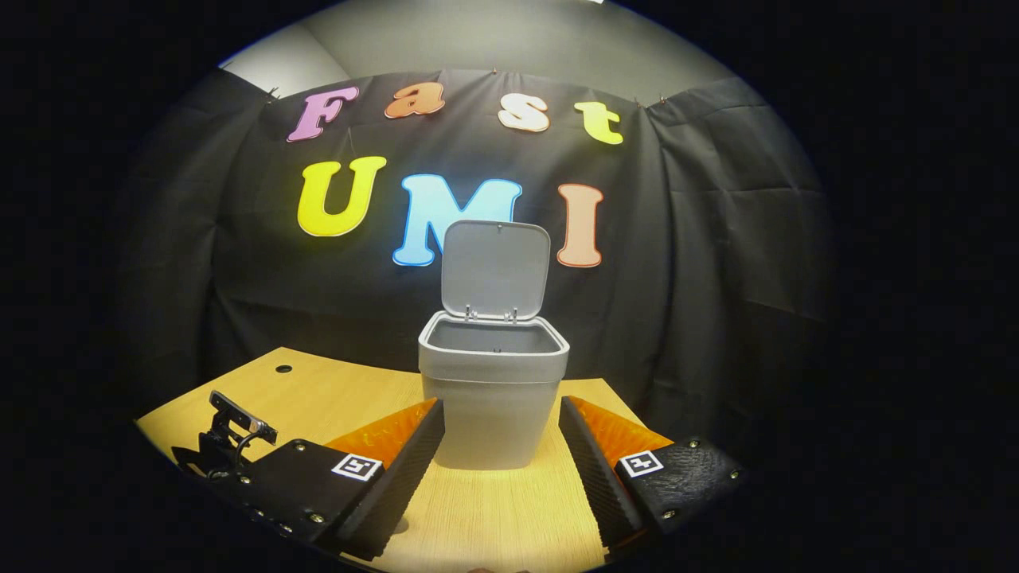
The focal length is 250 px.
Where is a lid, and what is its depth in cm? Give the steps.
Location: (493, 249)
Edges: (442, 266), (546, 274)
Span in the image = sqrt((546 - 442)**2 + (274 - 266)**2) = 104 px
Real span ~ 19.7 cm
Depth = focal length * real span / span in the image = 250 * 19.7 / 104 = 47.4 cm
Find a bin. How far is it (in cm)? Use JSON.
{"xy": [504, 367], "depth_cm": 28.5}
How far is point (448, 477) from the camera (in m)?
0.311
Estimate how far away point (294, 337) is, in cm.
60.2
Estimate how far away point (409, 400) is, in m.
0.527
